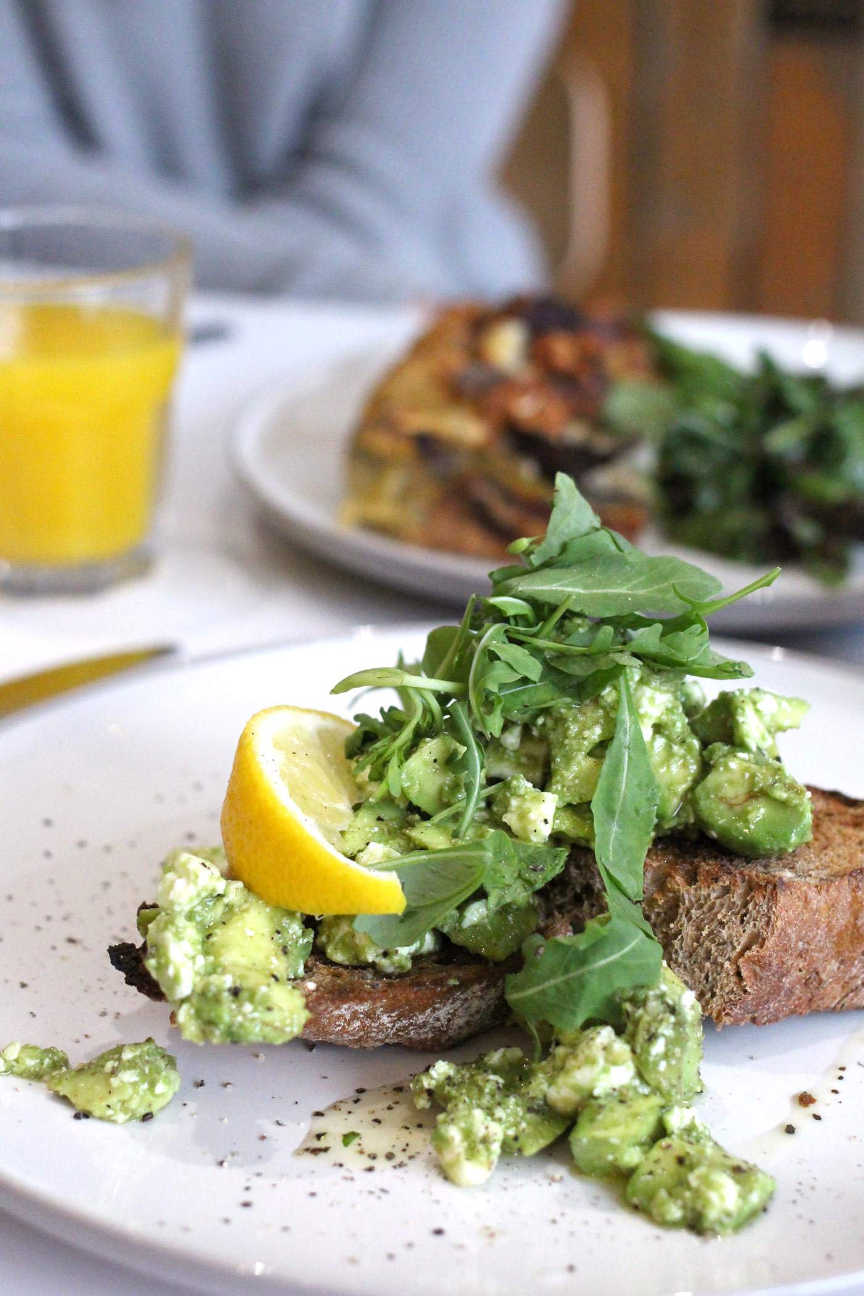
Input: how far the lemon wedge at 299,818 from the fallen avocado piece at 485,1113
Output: 78 millimetres
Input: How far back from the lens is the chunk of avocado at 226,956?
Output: 462 millimetres
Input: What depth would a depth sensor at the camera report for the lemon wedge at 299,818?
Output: 481 millimetres
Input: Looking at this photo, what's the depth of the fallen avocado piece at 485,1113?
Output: 455 millimetres
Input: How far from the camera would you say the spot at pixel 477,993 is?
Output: 498 millimetres
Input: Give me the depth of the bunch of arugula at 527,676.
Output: 491 millimetres
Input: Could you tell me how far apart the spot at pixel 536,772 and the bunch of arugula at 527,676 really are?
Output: 28 millimetres
